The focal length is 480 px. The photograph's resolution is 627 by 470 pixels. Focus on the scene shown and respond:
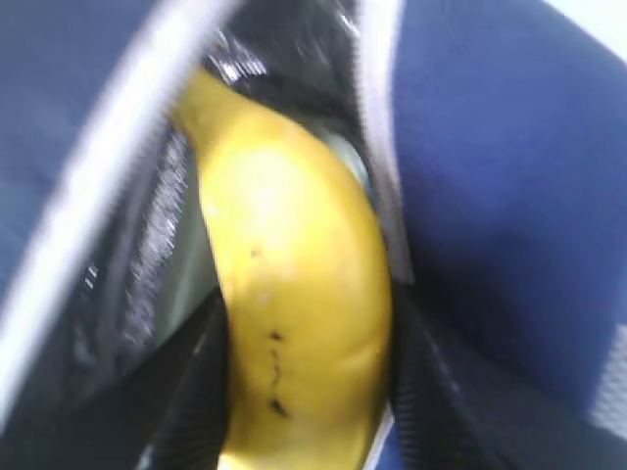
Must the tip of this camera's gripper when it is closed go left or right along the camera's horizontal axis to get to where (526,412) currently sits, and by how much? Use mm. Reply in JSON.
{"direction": "right", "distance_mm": 31}

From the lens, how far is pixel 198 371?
8.1 cm

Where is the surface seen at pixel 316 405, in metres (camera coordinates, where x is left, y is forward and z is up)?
(0.000, 0.093, -0.037)

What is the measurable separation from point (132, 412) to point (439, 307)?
0.222 ft

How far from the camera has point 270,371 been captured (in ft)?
0.30

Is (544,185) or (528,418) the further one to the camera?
(544,185)

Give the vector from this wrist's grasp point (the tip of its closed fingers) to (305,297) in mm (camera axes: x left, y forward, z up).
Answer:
(1, -31, 10)

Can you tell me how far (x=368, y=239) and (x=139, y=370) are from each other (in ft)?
0.15

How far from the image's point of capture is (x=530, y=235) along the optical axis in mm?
90

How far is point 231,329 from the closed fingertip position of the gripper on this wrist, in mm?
27

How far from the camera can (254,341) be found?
0.09 meters

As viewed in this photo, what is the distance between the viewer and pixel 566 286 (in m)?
0.09

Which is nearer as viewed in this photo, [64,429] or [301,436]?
[64,429]

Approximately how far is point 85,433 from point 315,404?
0.141 ft

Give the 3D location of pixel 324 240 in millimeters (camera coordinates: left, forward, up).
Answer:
(-2, 89, -4)

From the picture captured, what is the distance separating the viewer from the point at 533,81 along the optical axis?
97mm

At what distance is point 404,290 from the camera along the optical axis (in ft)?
0.37

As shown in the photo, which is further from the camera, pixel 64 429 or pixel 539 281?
pixel 539 281

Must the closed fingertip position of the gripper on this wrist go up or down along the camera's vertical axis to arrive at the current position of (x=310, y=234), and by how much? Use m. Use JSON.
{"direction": "up", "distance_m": 0.022}

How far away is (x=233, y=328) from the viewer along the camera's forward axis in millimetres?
101

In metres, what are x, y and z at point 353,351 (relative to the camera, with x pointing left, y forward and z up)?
(-0.007, 0.091, -0.025)

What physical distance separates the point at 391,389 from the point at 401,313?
0.068ft

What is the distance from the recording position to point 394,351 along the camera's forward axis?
0.10 metres

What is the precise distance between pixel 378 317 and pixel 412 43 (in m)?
0.06

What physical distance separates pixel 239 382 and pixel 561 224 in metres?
0.07
